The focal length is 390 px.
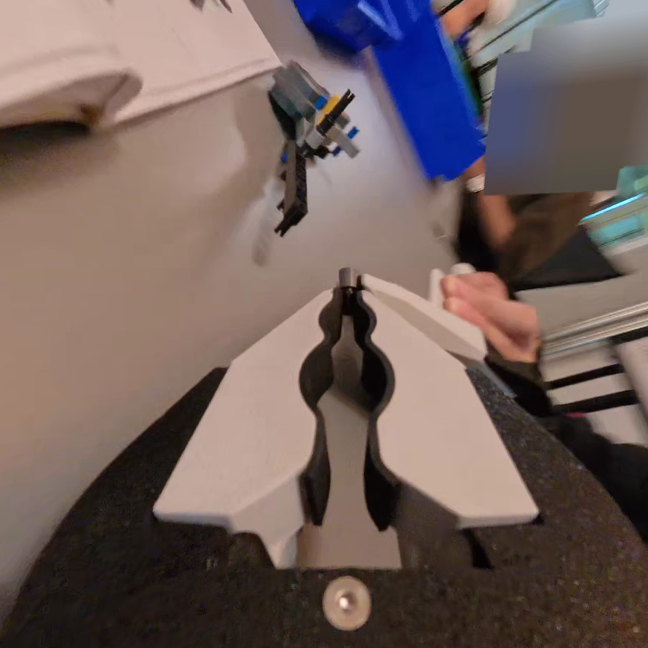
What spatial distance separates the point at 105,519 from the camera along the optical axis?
0.214 ft

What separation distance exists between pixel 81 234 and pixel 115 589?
4.02 inches

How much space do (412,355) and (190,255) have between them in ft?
0.33

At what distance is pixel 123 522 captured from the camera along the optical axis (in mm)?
65

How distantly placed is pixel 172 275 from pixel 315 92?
0.550ft

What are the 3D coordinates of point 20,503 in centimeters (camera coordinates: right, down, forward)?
(-6.6, 3.9, 8.9)

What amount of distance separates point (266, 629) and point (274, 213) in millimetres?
198

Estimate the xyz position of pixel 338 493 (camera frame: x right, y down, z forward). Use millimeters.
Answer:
(8, 80, 181)

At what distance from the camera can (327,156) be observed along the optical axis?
0.31 m

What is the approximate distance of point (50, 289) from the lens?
0.11 metres

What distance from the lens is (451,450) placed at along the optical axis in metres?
0.07

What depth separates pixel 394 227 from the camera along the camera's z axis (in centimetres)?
39.5

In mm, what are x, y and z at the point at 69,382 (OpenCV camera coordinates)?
(-65, 15, 106)

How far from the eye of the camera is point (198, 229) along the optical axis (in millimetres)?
165

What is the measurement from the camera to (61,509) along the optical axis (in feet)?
0.31

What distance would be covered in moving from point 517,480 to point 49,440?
0.342 ft

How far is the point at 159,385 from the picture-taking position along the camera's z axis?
12.6 cm
